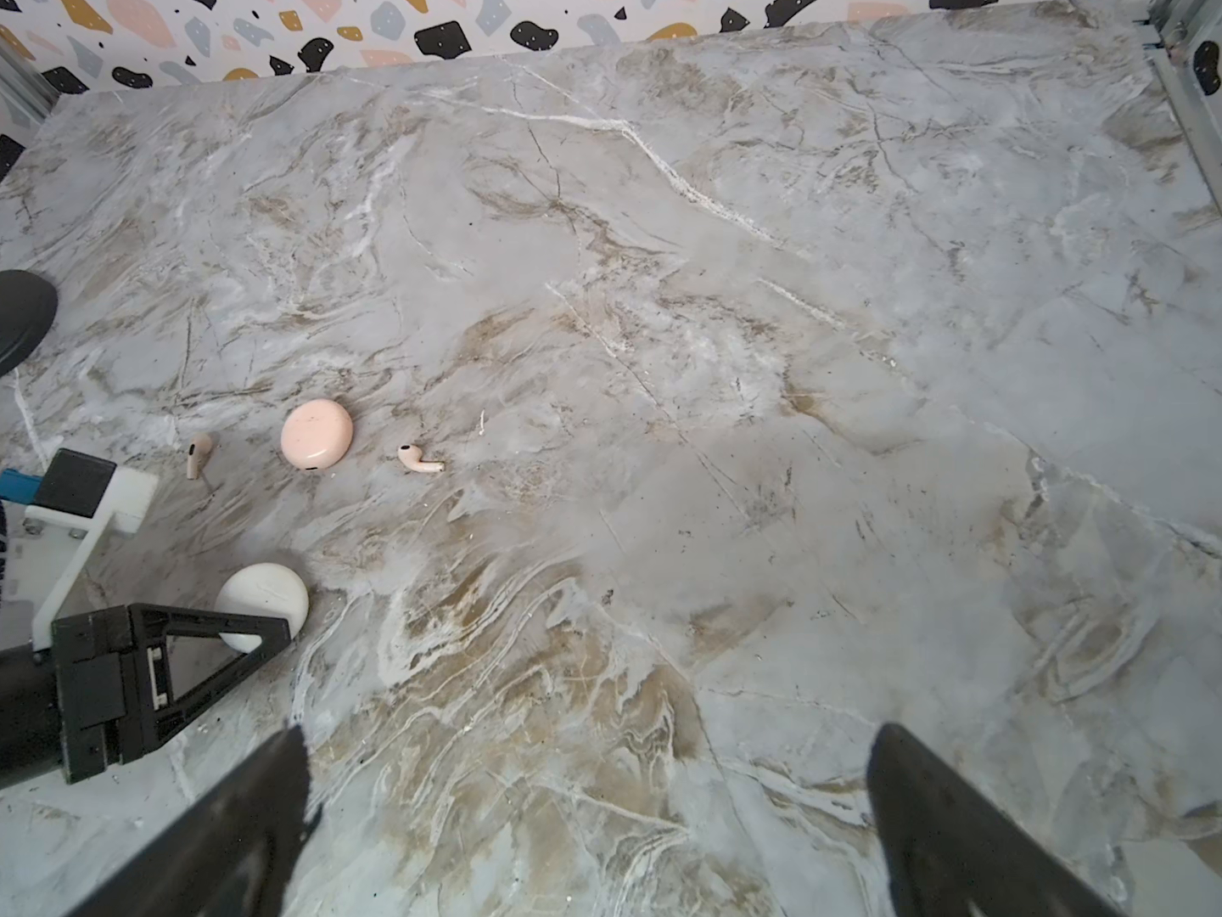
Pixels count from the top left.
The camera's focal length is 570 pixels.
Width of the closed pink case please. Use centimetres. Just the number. 5.0
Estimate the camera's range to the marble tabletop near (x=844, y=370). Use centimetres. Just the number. 37.6
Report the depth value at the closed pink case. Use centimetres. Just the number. 39.7
